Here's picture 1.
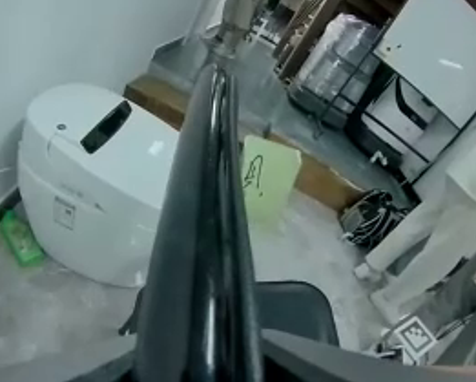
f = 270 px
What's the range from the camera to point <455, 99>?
Close to 2.17 m.
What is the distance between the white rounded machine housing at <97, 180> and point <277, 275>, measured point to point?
About 1.05 m.
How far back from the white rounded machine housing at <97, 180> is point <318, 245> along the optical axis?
Roughly 1.18 m.
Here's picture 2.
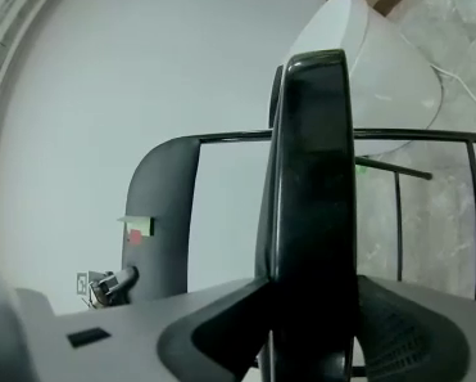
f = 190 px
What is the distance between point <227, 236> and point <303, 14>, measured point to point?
About 1.55 m, straight-line.
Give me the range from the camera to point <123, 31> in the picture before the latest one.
The camera is 1.13 m from point <123, 31> in the picture before the latest one.
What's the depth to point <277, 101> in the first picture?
Roughly 2.67 m from the viewpoint.
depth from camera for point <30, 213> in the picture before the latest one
0.64 m.
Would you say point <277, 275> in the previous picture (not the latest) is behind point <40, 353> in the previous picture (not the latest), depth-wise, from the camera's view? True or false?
True
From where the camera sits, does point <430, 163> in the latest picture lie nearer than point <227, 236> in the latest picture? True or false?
True
